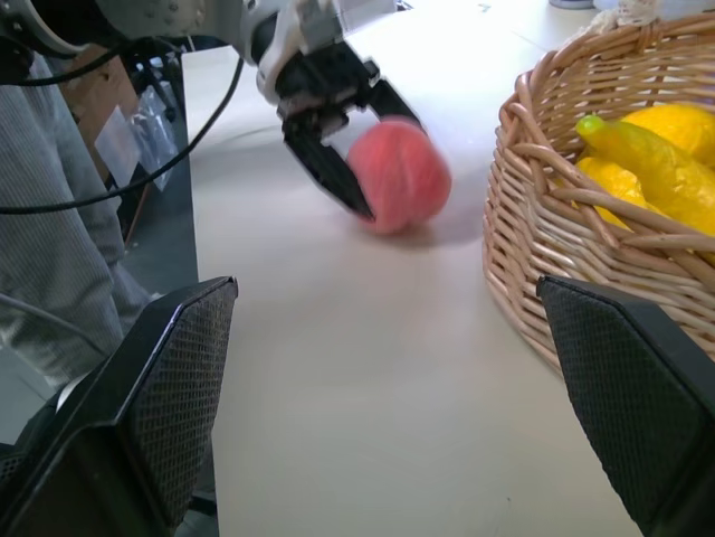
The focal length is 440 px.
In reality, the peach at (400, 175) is 50 mm wide.
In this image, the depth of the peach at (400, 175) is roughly 247 mm.
